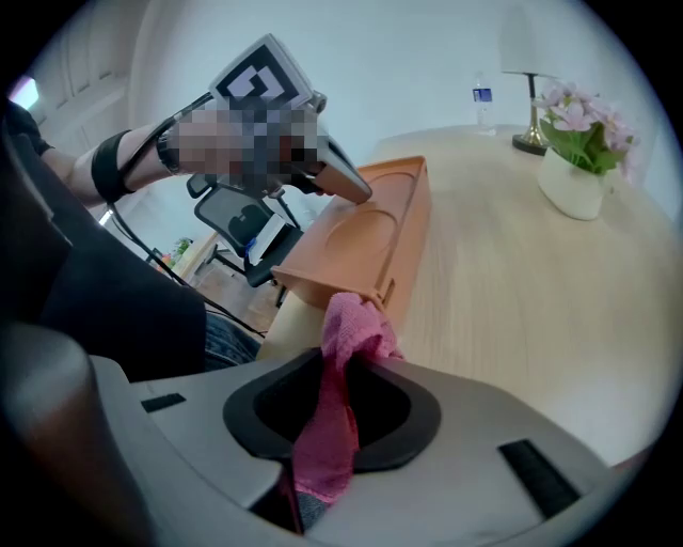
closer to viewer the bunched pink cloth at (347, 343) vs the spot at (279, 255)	The bunched pink cloth at (347, 343).
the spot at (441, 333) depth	132 mm.
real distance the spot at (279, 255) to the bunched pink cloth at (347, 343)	994 mm.
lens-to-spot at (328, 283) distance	133 mm.
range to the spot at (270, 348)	203 mm.
